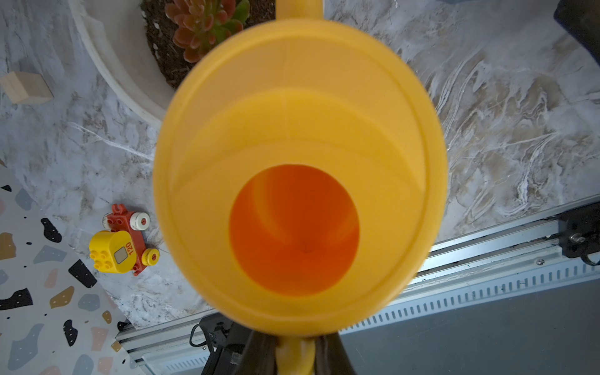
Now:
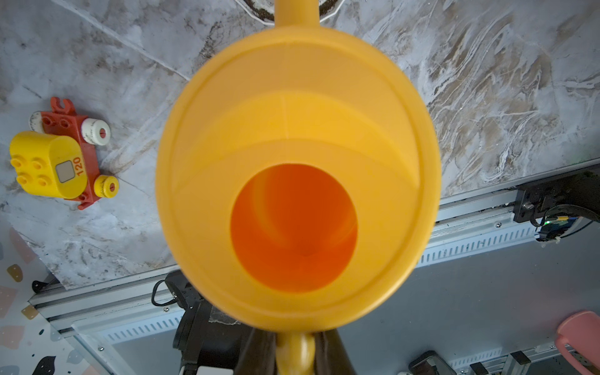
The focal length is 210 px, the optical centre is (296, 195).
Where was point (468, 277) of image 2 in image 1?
[516, 322]
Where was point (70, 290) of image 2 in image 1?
[139, 330]
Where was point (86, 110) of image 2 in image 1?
[133, 207]
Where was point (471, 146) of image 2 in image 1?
[473, 182]
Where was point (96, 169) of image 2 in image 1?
[142, 245]
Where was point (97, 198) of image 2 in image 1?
[144, 266]
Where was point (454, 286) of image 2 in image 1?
[499, 333]
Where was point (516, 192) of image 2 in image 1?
[556, 223]
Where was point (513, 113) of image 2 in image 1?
[520, 142]
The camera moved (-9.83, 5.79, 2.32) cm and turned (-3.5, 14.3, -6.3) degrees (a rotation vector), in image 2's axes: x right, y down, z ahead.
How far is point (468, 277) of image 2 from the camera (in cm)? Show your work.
Same point in image 1: (516, 322)
Lens distortion: small, but non-square pixels can throw off triangulation
Estimated depth ≈ 43.0 cm
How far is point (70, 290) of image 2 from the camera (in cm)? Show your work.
Same point in image 1: (139, 330)
Lens distortion: small, but non-square pixels can throw off triangulation
Estimated depth ≈ 34.0 cm
